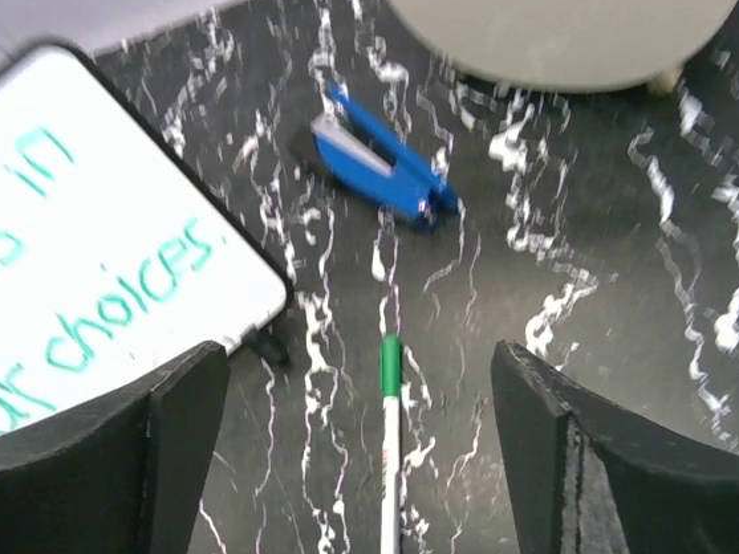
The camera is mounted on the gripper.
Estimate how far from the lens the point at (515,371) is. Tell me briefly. About 0.129 metres.
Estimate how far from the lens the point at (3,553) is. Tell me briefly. About 0.064 metres.
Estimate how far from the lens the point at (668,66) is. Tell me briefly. About 0.361 metres.
